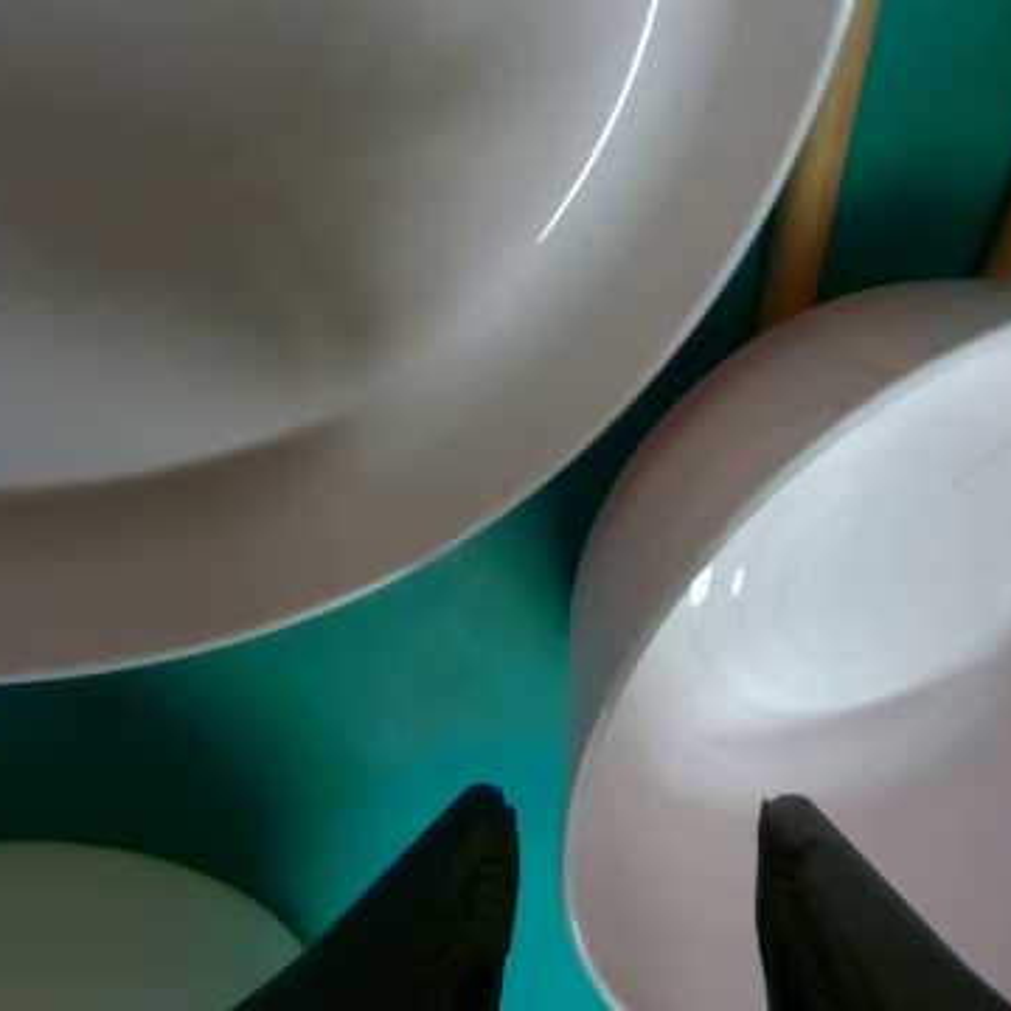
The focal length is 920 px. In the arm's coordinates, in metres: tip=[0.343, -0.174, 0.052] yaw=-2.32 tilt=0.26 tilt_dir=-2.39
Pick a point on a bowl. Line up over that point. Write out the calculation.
Bowl: at (1009, 585)
Spot straight below the gripper: (545, 569)
Gap right in the picture ≈ 0.079 m
Gap up in the picture ≈ -0.010 m
Picture right, in the arm's axes = (cos(yaw), sin(yaw)) = (cos(-2.32), sin(-2.32)) = (-0.681, -0.732)
Picture up, in the arm's axes = (-sin(yaw), cos(yaw)) = (0.732, -0.681)
Move = gap right × picture right + gap up × picture up = 0.079 × (-0.681, -0.732) + (-0.010) × (0.732, -0.681) = (-0.061, -0.051) m
Goal = tip + move = (0.343, -0.174) + (-0.061, -0.051) = (0.282, -0.225) m
Length of the move = √((-0.061)² + (-0.051)²) = 0.080 m
Lined up already (within 0.02 m)? 0.080 ≥ 0.02, so no
